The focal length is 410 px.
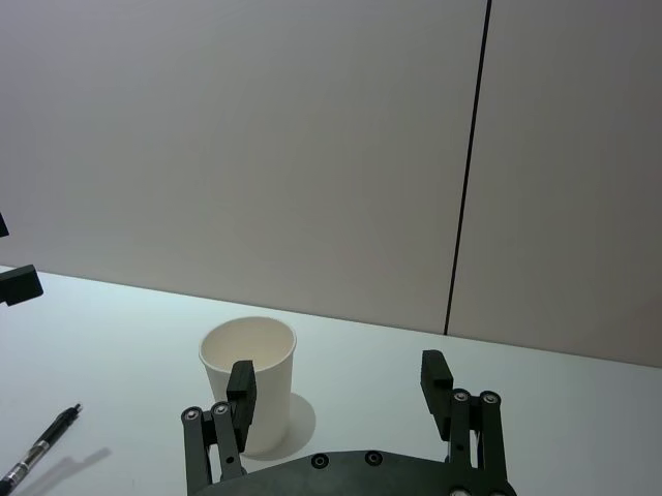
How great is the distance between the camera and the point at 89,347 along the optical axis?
545 mm

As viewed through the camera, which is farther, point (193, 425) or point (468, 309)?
point (468, 309)

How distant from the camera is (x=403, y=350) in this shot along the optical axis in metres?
0.546

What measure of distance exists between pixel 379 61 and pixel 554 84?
0.185 m

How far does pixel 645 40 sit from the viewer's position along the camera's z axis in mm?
377

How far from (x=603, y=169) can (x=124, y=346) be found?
2.041 ft

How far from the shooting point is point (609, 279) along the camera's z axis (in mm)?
477

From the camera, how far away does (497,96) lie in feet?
1.427

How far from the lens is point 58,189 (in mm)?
650

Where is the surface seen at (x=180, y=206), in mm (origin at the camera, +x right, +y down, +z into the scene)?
(-221, -63, 609)

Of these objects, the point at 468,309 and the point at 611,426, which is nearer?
the point at 611,426

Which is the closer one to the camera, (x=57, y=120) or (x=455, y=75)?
(x=455, y=75)

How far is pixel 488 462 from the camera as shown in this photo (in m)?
0.119

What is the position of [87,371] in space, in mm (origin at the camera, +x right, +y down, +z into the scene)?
(-302, 154, 506)

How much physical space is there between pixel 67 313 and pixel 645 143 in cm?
77.4

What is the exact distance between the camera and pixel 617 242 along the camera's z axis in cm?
45.7

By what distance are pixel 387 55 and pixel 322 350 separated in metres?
0.373
